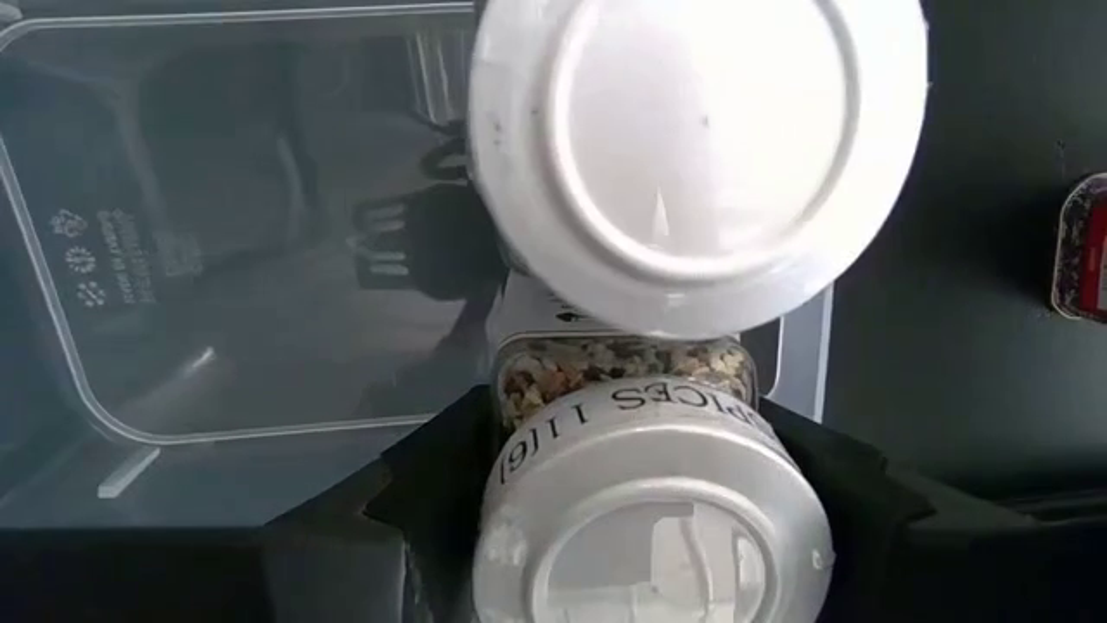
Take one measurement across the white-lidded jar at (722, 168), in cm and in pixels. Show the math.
Physical size: about 4.6 cm
Opposite edges: (476, 168), (907, 168)
Apparent size = 907 - 476 = 431 px
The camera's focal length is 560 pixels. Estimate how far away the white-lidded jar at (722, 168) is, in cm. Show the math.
Distance from the camera = focal length * physical size / apparent size = 560 * 4.6 / 431 = 6.0 cm
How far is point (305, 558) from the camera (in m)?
0.041
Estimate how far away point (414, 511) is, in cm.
6.3
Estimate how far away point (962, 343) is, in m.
0.211
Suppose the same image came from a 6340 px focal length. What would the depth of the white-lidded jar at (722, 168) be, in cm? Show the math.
Distance from the camera = focal length * physical size / apparent size = 6340 * 4.6 / 431 = 67.7 cm
